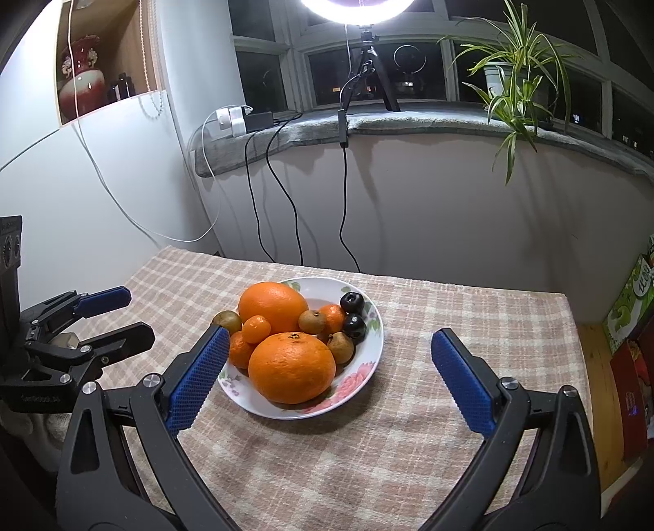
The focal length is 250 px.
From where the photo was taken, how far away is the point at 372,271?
1.888ft

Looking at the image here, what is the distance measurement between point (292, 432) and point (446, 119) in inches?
18.17

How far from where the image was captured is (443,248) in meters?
0.47

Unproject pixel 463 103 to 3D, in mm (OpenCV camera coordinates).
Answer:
(544, -624, 769)

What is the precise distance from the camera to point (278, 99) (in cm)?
101.3

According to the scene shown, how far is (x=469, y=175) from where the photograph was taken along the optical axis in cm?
36.8

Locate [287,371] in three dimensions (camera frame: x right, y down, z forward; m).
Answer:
(-0.031, 0.086, 0.176)

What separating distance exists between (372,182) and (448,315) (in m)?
0.28

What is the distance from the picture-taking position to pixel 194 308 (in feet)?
1.13

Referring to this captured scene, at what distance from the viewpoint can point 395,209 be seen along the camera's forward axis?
0.47 meters

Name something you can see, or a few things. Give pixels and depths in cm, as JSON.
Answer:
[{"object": "plate", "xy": [360, 380], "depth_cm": 19.5}]

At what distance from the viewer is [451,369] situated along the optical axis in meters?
0.09

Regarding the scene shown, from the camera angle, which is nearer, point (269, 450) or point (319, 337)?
point (269, 450)

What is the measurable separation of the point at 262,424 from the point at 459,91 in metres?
1.24

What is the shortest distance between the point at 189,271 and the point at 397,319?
38.0cm

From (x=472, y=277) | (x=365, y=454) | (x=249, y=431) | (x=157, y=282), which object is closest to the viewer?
(x=365, y=454)

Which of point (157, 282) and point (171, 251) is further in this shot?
point (171, 251)

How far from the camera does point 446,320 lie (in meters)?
0.26
